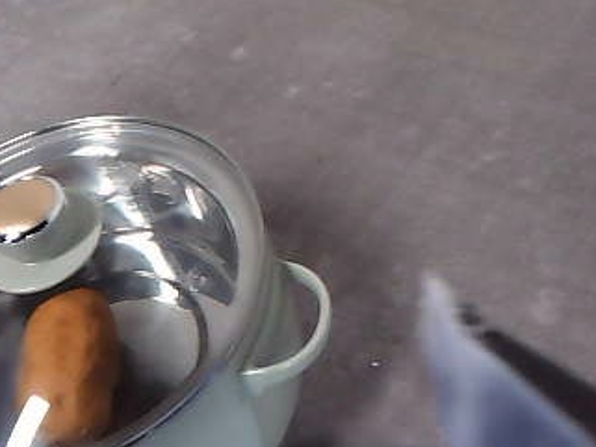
Q1. Quick check: the lid seen at 125,214 or the potato, which is closer to the claw?
A1. The potato is nearer.

